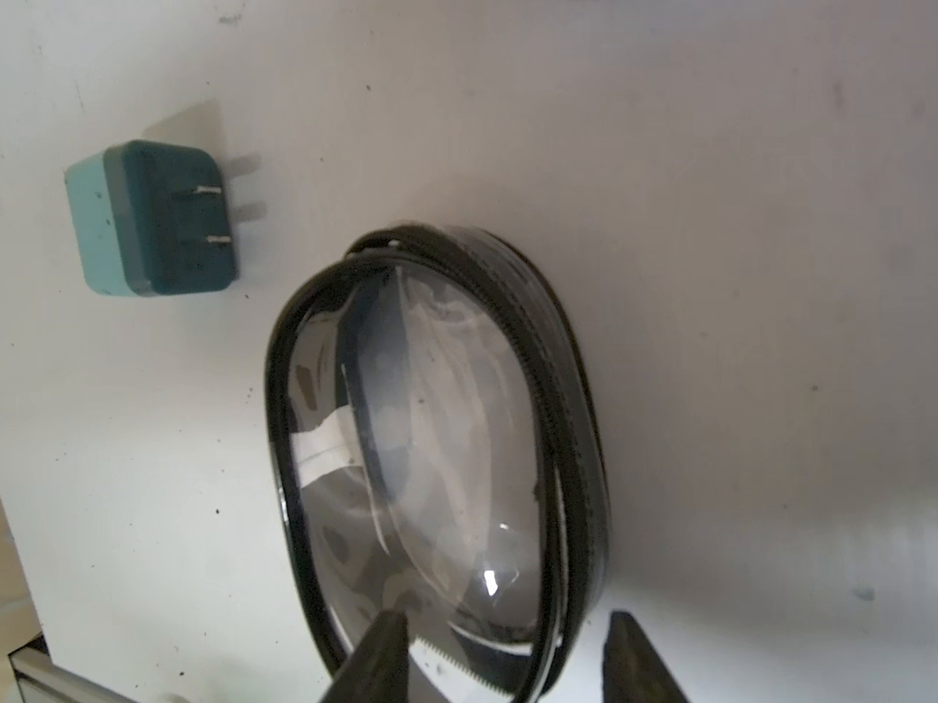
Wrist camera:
Q: 0.02 m of clearance, enough for the lone adapter? Return a boolean.
A: False
